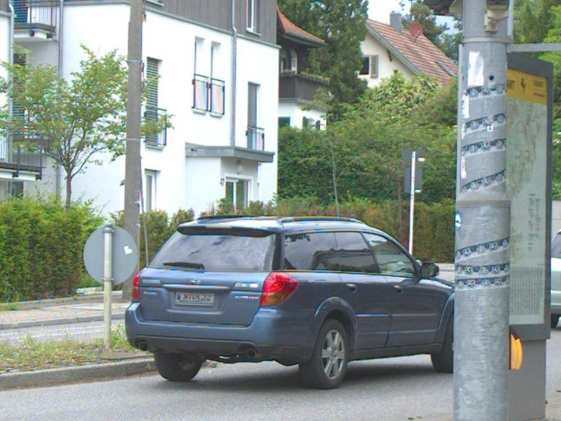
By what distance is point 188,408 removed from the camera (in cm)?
1798

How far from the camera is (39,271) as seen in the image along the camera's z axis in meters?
38.6

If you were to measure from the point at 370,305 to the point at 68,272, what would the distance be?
19930mm

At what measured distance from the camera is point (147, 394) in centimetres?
1929

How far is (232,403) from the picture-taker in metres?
18.5

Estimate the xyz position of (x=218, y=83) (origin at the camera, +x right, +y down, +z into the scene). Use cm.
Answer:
(-179, -363, 6423)

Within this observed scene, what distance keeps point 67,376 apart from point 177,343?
4.32 feet

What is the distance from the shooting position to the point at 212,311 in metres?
18.8

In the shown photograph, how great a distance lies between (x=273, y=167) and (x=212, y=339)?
46.4 metres

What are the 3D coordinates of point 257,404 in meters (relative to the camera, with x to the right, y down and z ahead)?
(-0.19, 1.58, 18.33)

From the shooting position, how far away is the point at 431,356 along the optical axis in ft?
70.4

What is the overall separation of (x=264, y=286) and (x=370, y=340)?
5.47ft

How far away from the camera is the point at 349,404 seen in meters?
18.7

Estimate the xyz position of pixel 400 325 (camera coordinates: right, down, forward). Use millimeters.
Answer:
(1097, 1047, 20553)

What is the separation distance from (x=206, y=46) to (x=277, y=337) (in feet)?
146

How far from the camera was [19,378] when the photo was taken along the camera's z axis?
19.2m

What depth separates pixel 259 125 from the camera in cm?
6694
